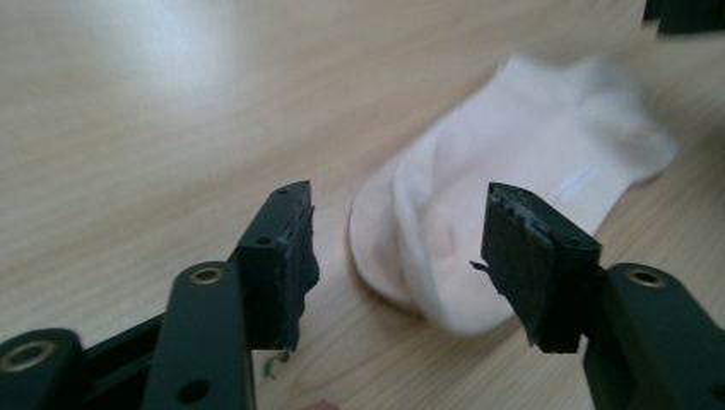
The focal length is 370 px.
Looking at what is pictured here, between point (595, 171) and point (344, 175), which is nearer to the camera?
point (344, 175)

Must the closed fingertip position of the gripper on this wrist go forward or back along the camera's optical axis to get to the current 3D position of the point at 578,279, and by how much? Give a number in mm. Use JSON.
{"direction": "back", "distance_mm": 50}

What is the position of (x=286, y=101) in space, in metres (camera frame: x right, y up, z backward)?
(-0.033, 0.045, -0.163)

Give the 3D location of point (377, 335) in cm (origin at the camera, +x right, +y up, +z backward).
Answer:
(0.5, -4.1, -11.6)

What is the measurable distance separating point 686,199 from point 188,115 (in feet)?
0.767

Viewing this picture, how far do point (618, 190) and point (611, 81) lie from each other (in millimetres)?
89

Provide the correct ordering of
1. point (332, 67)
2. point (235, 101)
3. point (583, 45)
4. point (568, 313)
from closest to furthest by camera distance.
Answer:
point (568, 313) → point (235, 101) → point (332, 67) → point (583, 45)

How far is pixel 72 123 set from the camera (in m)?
0.136

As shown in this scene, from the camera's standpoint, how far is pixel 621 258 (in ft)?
0.492

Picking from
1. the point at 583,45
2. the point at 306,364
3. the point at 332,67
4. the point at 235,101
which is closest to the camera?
the point at 306,364

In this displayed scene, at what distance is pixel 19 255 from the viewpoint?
108 millimetres

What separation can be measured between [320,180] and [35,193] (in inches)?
3.69

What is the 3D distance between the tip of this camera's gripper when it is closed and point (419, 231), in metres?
0.025

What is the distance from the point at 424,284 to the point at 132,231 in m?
0.096

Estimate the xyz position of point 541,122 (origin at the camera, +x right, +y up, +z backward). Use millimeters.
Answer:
(92, 42, -187)

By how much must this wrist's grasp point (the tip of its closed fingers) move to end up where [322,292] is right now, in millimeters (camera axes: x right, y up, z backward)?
(-23, -22, -8)

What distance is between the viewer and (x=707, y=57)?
267mm

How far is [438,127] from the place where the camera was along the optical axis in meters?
0.168

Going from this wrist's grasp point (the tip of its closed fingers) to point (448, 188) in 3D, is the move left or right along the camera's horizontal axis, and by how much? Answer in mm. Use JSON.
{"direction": "right", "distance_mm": 26}

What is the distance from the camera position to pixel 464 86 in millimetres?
194

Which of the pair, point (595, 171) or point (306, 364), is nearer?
point (306, 364)

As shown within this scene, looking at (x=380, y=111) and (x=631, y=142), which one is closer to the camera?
(x=380, y=111)

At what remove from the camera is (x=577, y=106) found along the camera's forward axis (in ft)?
0.654

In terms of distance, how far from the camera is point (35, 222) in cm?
11.4

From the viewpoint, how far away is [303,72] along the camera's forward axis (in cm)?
17.6

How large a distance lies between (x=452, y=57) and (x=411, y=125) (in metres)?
0.065

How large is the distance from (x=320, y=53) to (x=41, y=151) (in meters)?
0.122
